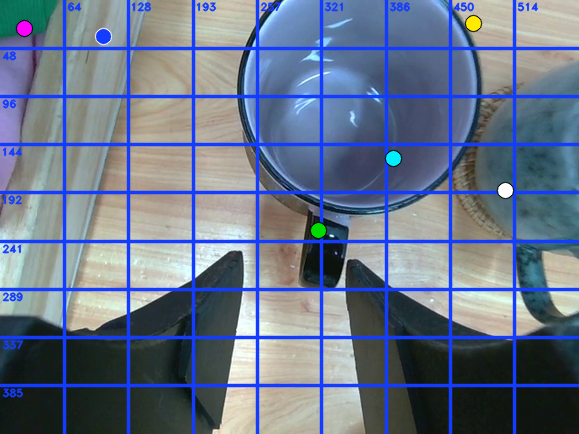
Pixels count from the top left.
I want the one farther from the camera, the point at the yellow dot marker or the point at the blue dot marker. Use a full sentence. Of the point at the yellow dot marker and the point at the blue dot marker, the more remote from the camera is the point at the yellow dot marker.
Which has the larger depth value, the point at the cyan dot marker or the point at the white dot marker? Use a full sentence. Between the point at the cyan dot marker and the point at the white dot marker, the more distant from the lens is the point at the cyan dot marker.
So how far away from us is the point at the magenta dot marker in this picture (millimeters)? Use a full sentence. The point at the magenta dot marker is at a depth of 154 mm.
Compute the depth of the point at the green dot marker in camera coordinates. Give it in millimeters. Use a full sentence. The point at the green dot marker has a depth from the camera of 139 mm.
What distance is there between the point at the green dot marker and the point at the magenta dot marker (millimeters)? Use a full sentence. The real-world distance between the point at the green dot marker and the point at the magenta dot marker is approximately 157 mm.
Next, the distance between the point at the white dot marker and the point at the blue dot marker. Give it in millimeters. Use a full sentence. The distance separating the point at the white dot marker and the point at the blue dot marker is roughly 215 mm.
